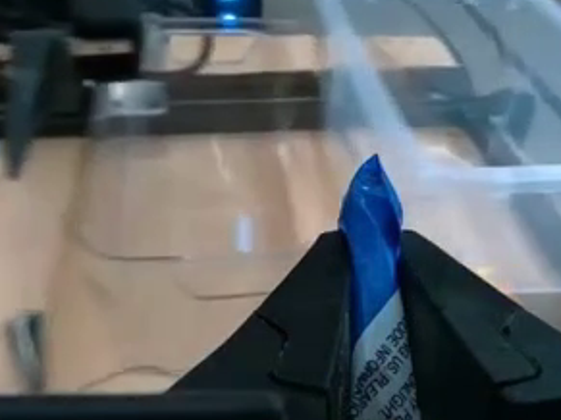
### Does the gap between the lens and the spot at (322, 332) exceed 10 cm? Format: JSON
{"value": false}

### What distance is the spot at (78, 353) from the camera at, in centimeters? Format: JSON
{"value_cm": 38.2}

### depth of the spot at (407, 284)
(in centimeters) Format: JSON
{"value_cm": 8.8}

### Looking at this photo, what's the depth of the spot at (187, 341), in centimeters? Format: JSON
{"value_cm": 39.1}

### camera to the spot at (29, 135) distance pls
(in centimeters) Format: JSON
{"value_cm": 33.6}

